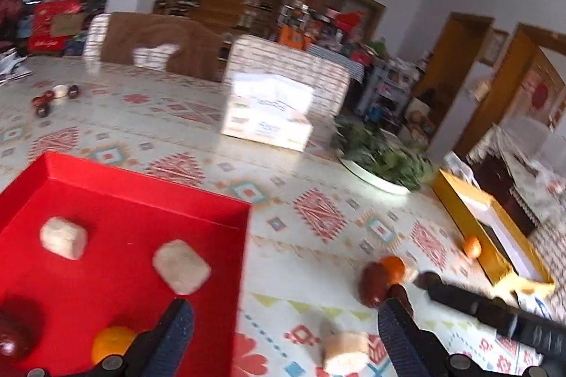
Query: When swapping the pale cut chunk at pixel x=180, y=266 and the small orange fruit at pixel x=471, y=247, which object travels toward the right of the frame: the small orange fruit at pixel x=471, y=247 or the pale cut chunk?
Result: The pale cut chunk
Query: If the arm swaps the places of the pale cut chunk and the small orange fruit at pixel x=471, y=247, which way does the pale cut chunk travel in the image, right or left?
Result: Right
Query: If a sonar at the camera pinged, whose echo would come back last, the small orange fruit at pixel x=471, y=247 or the pale cut chunk?
Result: The small orange fruit
Query: Which of the small orange fruit at pixel x=471, y=247 or the pale cut chunk could a straight wire from the camera reach only using the longer length?
Result: The small orange fruit
